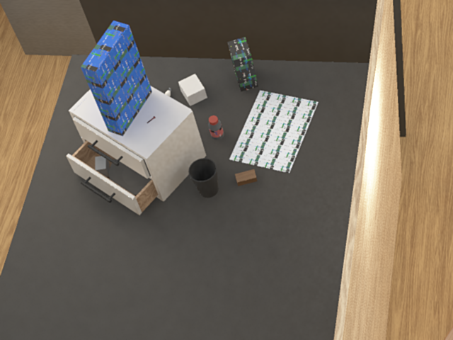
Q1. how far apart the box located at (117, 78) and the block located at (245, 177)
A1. 0.55 metres.

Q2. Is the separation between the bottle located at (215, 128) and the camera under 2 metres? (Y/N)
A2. N.

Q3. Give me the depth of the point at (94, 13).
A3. 3.99 metres.

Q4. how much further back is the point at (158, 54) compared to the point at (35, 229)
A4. 0.67 metres.

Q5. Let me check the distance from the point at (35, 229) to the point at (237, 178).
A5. 0.68 metres.

